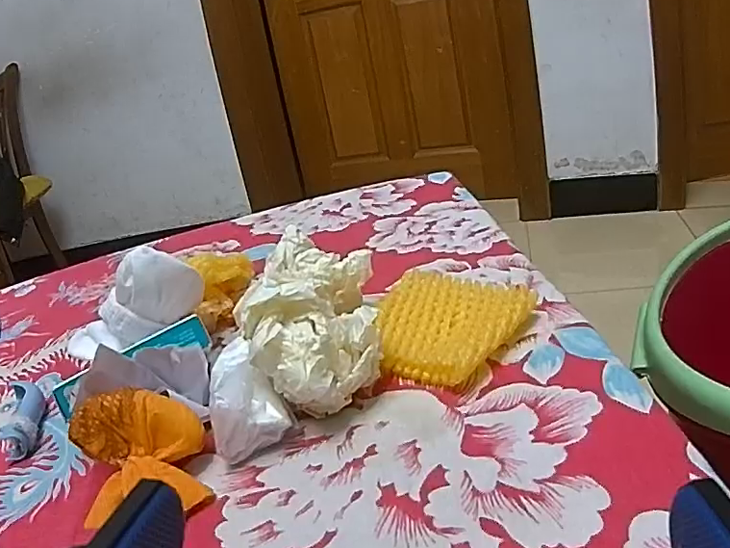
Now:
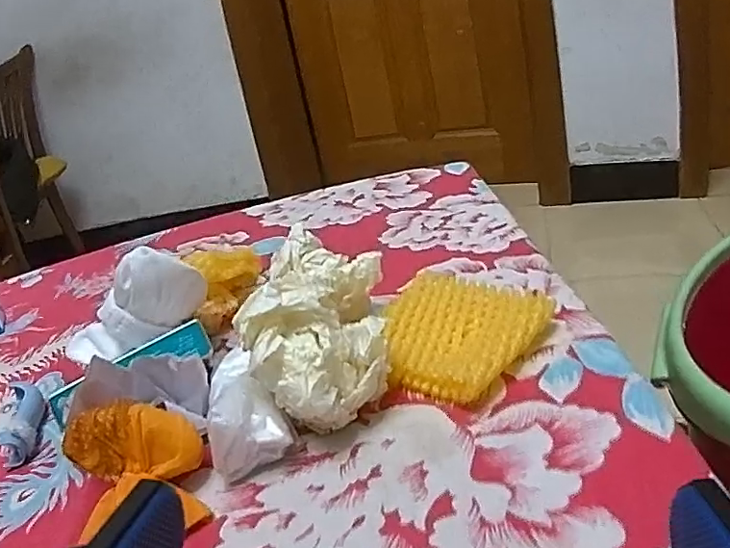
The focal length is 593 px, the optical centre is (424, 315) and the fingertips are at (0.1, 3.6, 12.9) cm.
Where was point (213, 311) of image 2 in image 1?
[209, 311]
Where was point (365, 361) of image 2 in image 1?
[359, 347]
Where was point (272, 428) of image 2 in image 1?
[272, 411]
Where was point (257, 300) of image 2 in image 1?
[256, 291]
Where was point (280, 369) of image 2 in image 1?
[279, 354]
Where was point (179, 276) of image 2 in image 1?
[178, 276]
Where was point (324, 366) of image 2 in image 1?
[322, 351]
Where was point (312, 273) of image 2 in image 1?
[306, 270]
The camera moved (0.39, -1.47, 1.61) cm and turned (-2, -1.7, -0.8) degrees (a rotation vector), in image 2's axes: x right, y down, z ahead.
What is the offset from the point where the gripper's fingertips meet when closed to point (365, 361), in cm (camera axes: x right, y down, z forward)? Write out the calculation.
Match in image 1: (359, 347)
Lens distortion: small
With the camera's turn undone = (359, 347) rotated by (2, 1.7, 0.8) degrees = (377, 325)
Parallax in y = 325 - 361 = -36 px
Pixels from centre = 325 - 315 = 10 px
Depth = (focal length × move down - pixels from centre × move ahead) / parallax = (593 × (-1.47) - 10 × 1.61) / (-36) = (-871.71 - 16.1) / (-36) = -887.81 / (-36) = 24.7 cm
Right of the camera = (x - centre x) × depth / focal length = (365 - 424) × 24.7 / 593 = -2.5 cm
Down from the camera = (y - centre y) × depth / focal length = (361 - 315) × 24.7 / 593 = 1.9 cm
From the fingertips = (right, down, depth) - fingertips = (-2.5, 1.9, 24.7) - (0.1, 3.6, 12.9) = (-2.6, -1.7, 11.8) cm
Between the fingers? no
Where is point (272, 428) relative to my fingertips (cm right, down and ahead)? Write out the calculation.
Match in image 1: (272, 411)
Lens distortion: small
With the camera's turn undone = (272, 411) rotated by (2, 1.7, 0.8) degrees = (290, 387)
Parallax in y = 387 - 428 = -41 px
Pixels from centre = 387 - 315 = 72 px
Depth = (focal length × move down - pixels from centre × move ahead) / parallax = (593 × (-1.47) - 72 × 1.61) / (-41) = (-871.71 - 115.92) / (-41) = -987.63 / (-41) = 24.1 cm
Right of the camera ≈ -6.4 cm
Down from the camera ≈ 4.7 cm
From the fingertips = (right, down, depth) - fingertips = (-6.4, 4.7, 24.1) - (0.1, 3.6, 12.9) = (-6.5, 1.1, 11.2) cm
Between the fingers? no
